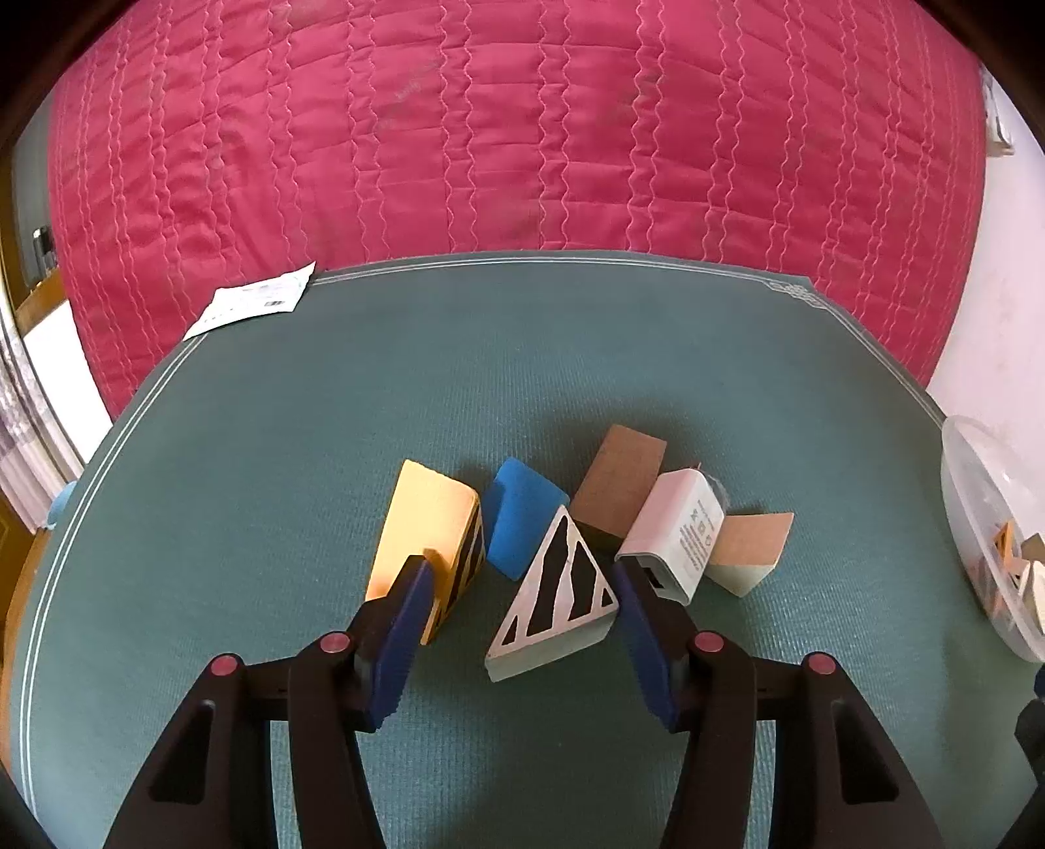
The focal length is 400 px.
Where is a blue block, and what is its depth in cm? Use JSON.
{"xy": [523, 523], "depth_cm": 14.6}
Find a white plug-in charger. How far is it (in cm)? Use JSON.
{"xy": [676, 536], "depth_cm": 12.4}
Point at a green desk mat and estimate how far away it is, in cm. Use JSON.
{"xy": [262, 425], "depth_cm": 20.7}
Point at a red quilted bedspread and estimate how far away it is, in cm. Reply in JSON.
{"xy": [523, 131], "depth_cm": 31.5}
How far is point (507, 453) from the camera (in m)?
0.192
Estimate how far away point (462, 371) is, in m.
0.239
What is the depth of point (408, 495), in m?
0.126
